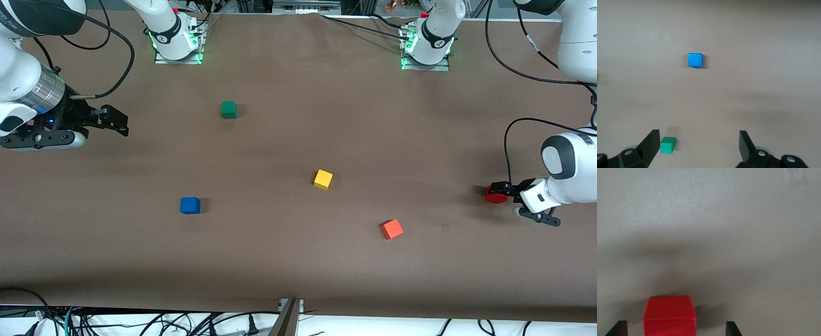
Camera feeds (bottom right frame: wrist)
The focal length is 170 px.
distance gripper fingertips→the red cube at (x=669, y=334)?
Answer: Around 0.5 inches, I'd say.
